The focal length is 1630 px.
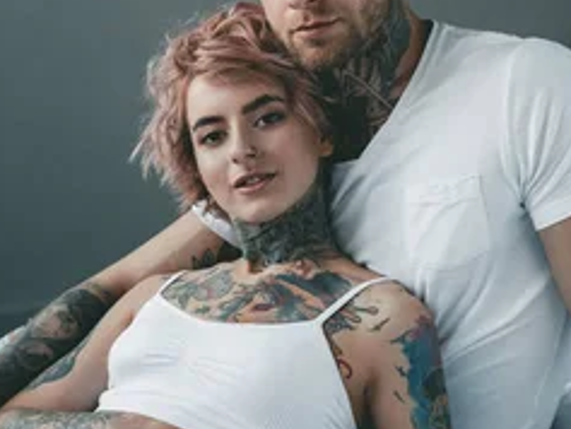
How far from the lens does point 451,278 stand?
6.36 feet

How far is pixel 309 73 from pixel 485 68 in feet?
0.70

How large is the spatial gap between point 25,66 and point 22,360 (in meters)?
1.96

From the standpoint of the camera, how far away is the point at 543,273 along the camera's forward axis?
196 cm

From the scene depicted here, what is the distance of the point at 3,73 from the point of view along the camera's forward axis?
13.4 feet

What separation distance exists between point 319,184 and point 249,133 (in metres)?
0.12

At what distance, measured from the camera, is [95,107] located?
13.6 ft

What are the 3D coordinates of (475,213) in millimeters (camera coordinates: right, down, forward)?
(219, -1, 1911)

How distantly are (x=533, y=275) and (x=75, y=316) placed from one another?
668 millimetres

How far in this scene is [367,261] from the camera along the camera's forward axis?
6.62 feet

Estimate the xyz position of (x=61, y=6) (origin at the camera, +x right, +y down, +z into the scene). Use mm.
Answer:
(-563, -525, 4083)

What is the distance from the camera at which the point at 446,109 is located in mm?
1970

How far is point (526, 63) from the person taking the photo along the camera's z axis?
1928 millimetres

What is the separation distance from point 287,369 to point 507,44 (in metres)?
0.48

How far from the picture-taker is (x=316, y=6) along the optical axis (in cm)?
198

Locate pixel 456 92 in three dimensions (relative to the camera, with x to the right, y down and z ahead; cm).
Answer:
(20, -15, 197)

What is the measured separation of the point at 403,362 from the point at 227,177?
328mm

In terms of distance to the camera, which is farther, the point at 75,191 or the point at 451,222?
the point at 75,191

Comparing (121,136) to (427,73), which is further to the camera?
(121,136)

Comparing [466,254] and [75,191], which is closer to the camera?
[466,254]

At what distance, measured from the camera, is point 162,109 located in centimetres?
208
